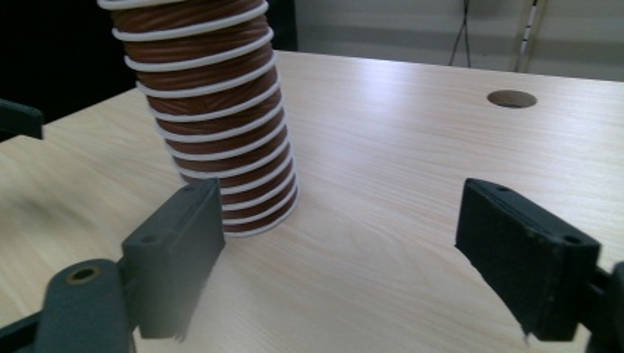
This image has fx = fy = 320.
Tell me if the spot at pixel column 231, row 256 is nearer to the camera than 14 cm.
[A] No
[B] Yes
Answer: A
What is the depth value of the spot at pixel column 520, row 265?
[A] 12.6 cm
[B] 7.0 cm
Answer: B
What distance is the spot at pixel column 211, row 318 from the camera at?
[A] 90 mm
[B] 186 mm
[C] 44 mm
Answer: B
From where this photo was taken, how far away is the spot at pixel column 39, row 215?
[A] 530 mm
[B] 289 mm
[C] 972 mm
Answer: B
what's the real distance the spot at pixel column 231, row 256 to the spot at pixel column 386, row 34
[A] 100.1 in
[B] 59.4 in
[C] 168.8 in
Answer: B
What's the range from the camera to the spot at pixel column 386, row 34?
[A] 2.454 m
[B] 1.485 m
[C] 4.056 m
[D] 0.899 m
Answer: B
